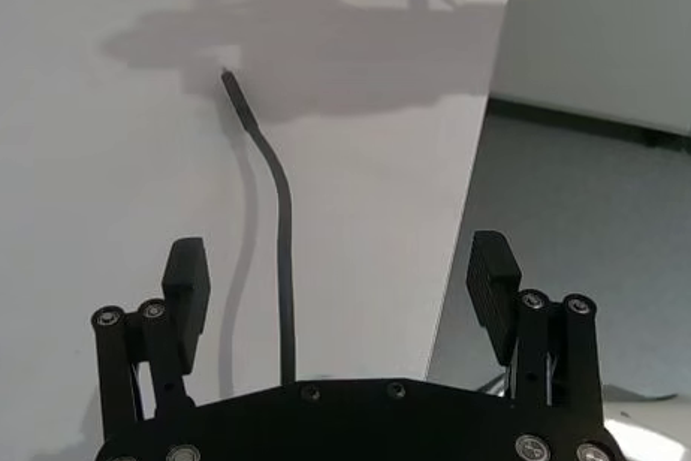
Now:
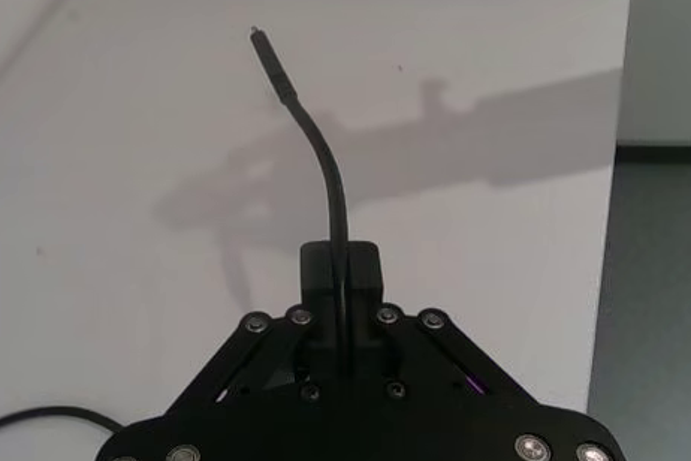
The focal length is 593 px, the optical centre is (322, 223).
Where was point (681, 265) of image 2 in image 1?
[492, 208]
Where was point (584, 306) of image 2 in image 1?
[442, 259]
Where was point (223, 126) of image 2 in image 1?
out of view
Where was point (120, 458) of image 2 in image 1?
on the gripper
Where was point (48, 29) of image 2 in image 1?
out of view
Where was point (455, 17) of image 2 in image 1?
out of view
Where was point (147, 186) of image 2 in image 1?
out of view
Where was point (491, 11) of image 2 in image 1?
out of view
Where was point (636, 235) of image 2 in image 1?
hidden
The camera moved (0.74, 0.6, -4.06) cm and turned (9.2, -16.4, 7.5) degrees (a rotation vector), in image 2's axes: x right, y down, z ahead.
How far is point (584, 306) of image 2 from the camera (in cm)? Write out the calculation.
Same point in image 1: (442, 259)
Lens distortion: small
With the camera's turn undone = (442, 259) rotated by (-9.2, 16.4, -7.5) degrees = (651, 336)
Parallax in x = 651 - 584 = 67 px
Pixels from centre = 651 - 322 = 329 px
Depth = (focal length * move right - pixels from centre * move ahead) / parallax = (593 * 0.74 - 329 * (-4.06)) / 67 = (438.82 - (-1335.74)) / 67 = 1774.56 / 67 = 26.5 cm
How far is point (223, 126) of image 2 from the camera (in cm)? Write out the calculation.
Same point in image 1: out of view, so can't triangulate
Depth ~ 41.4 cm
